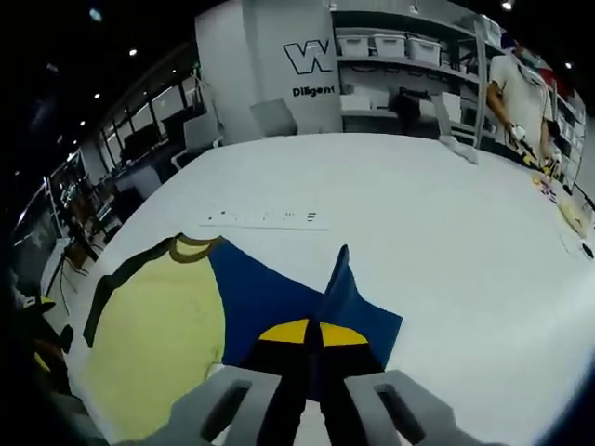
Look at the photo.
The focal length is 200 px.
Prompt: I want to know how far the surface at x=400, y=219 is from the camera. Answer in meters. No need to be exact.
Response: I'd say 0.32 meters.

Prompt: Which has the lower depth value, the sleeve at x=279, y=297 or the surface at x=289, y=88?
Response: The sleeve at x=279, y=297, I think.

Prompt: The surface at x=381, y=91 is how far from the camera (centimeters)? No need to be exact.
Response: It's about 157 centimeters away.

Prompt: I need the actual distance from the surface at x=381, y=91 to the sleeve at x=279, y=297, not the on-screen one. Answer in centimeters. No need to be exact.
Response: Straight line: 221 centimeters.

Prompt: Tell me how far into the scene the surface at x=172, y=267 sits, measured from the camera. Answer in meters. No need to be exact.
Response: Its depth is about 0.30 meters.

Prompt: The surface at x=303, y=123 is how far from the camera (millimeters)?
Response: That's 2218 millimeters.

